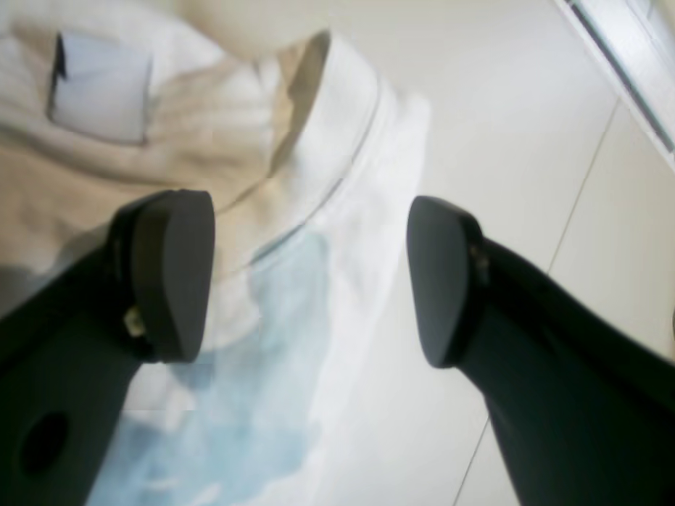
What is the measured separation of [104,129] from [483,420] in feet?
0.971

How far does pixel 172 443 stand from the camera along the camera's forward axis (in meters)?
0.179

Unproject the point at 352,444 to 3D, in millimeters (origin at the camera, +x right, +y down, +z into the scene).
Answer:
(8, 114, 238)

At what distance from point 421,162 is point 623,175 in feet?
0.780

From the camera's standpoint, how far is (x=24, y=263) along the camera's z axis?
15.2 cm

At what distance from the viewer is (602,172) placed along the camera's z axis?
1.207 ft

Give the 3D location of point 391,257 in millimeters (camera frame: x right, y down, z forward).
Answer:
(31, 3, 239)

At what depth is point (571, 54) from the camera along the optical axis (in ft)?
1.159

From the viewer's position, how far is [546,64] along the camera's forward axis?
13.25 inches

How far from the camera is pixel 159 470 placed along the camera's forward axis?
0.177 meters

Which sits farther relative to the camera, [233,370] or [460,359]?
[233,370]

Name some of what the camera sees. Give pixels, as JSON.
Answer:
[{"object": "small sewn label", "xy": [99, 88]}]

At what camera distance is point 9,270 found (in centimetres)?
15.0

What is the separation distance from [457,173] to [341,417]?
0.179 m

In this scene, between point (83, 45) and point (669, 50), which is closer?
point (83, 45)

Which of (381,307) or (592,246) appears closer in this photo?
(381,307)

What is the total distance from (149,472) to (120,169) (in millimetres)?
139

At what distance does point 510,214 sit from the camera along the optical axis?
1.016ft
